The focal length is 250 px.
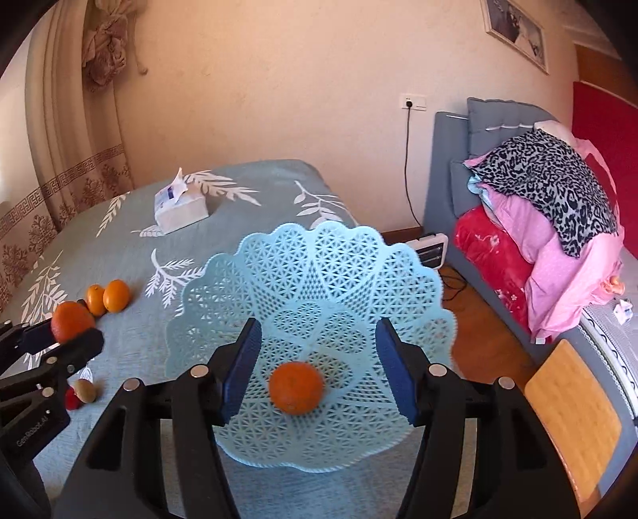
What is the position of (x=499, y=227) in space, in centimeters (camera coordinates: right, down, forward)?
(91.8, -17.1, 96.7)

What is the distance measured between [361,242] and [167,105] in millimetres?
1176

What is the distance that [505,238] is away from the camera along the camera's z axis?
927 millimetres

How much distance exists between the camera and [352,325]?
0.702 ft

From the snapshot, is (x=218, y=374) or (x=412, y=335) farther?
(x=412, y=335)

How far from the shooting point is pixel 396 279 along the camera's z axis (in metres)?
0.208

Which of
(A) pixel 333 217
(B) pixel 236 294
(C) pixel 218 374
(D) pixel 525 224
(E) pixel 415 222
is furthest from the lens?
(E) pixel 415 222

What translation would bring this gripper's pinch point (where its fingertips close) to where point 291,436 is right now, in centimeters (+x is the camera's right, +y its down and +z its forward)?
(-1.7, 7.7, 0.1)

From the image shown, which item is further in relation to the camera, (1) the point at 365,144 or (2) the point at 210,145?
(1) the point at 365,144

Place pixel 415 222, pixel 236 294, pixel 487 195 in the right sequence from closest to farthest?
pixel 236 294 < pixel 487 195 < pixel 415 222

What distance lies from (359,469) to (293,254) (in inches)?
8.01

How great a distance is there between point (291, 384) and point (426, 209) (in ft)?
5.190

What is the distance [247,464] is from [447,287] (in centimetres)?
140.4

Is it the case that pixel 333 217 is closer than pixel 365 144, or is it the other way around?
pixel 333 217

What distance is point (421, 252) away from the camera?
124.9cm

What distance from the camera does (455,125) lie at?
3.601 ft

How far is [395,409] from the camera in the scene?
12.8 cm

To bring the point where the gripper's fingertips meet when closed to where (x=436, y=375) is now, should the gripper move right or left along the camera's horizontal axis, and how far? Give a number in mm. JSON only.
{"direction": "right", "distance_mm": 39}

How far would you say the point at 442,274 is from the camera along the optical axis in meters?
1.325

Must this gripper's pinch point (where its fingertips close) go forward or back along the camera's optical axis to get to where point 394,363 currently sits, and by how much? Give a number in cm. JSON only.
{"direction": "back", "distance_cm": 4.4}

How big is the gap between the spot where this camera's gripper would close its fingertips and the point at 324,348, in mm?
79

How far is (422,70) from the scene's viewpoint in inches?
37.99

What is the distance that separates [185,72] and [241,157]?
53.9 centimetres

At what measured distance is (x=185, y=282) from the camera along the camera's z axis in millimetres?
279

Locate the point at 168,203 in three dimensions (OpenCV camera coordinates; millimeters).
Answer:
(-252, -100, 356)

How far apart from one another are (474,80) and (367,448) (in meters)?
1.861

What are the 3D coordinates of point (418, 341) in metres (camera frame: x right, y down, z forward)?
(0.076, 0.059, 0.164)
